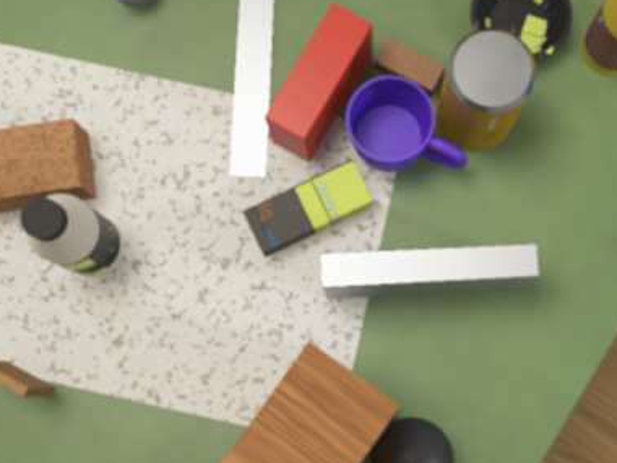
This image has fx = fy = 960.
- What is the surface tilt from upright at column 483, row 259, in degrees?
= 90
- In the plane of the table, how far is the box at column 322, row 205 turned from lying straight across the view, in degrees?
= 25
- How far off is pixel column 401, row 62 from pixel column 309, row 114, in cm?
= 11
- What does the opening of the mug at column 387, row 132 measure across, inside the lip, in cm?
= 7
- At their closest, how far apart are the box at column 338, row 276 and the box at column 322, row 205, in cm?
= 3
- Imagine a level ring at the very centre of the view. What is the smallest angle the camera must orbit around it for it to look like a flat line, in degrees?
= 80
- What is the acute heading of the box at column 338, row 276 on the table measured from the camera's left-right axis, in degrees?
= 2
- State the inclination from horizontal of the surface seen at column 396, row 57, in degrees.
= 0
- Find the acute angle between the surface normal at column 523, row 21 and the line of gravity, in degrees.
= 0
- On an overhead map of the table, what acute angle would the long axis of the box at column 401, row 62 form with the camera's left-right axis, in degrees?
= 29
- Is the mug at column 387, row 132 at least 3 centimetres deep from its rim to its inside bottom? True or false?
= true
